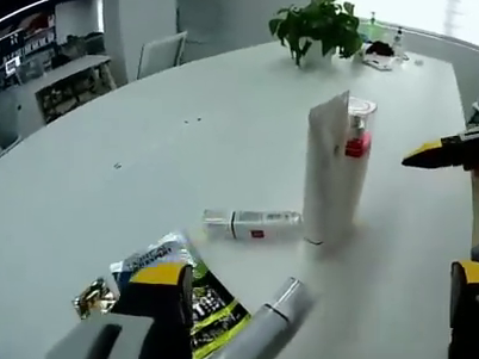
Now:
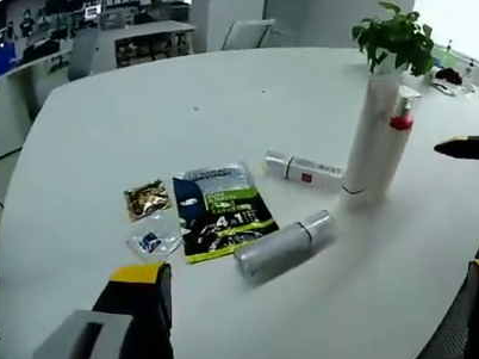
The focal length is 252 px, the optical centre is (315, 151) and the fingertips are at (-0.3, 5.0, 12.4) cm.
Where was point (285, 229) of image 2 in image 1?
[255, 315]
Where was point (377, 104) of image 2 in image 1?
[326, 140]
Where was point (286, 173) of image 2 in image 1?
[232, 233]
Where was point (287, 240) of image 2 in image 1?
[262, 328]
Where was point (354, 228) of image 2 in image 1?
[329, 281]
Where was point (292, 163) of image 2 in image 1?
[236, 221]
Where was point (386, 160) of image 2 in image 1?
[347, 194]
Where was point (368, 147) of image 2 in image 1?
[325, 189]
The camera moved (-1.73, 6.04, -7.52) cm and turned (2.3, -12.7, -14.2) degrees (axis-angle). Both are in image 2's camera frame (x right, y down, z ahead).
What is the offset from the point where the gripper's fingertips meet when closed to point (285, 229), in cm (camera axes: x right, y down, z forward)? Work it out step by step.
In image 1: (255, 315)
Lens distortion: too large to triangulate
Depth ~ 26.7 cm
Right of the camera ~ -3.3 cm
Down from the camera ~ 8.6 cm
Offset = (right, down, depth) - fingertips = (-3.3, 8.6, 26.7) - (-0.3, 5.0, 12.4) = (-3.0, 3.6, 14.3) cm
Between the fingers? no
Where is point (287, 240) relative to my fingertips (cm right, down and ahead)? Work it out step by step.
In image 1: (262, 328)
Lens distortion: too large to triangulate
Depth ~ 25.5 cm
Right of the camera ~ -2.9 cm
Down from the camera ~ 9.4 cm
Offset = (right, down, depth) - fingertips = (-2.9, 9.4, 25.5) - (-0.3, 5.0, 12.4) = (-2.6, 4.4, 13.1) cm
Between the fingers? no
